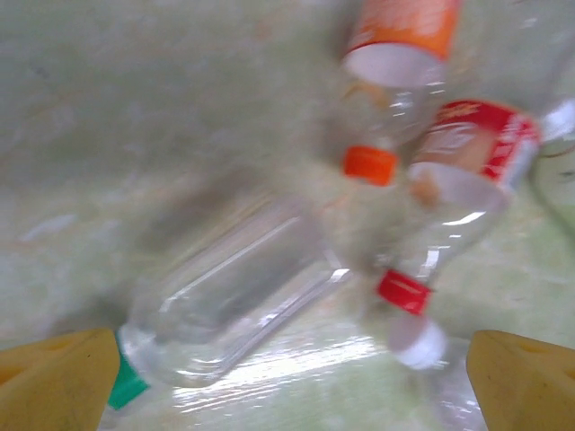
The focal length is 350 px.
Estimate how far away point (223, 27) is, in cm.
21.9
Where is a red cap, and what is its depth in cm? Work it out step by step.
Position in the image: (398, 289)
Opposite edges: (381, 281), (426, 303)
Size in pixels = sqrt((426 - 381)^2 + (303 - 281)^2) = 50 px
Physical size ≈ 2.8 cm
Distance = focal length * physical size / size in pixels = 350 * 2.8 / 50 = 19.6 cm
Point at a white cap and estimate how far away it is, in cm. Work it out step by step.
Position in the image: (416, 340)
Opposite edges: (388, 336), (445, 347)
Size in pixels = sqrt((445 - 388)^2 + (347 - 336)^2) = 58 px
Physical size ≈ 3.3 cm
Distance = focal length * physical size / size in pixels = 350 * 3.3 / 58 = 19.9 cm
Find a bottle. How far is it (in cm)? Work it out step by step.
Position in the image: (480, 147)
Opposite edges: (432, 125), (524, 174)
Size in pixels = sqrt((524 - 432)^2 + (174 - 125)^2) = 104 px
Physical size ≈ 5.8 cm
Distance = focal length * physical size / size in pixels = 350 * 5.8 / 104 = 19.5 cm
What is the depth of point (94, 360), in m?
0.085
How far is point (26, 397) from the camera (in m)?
0.064
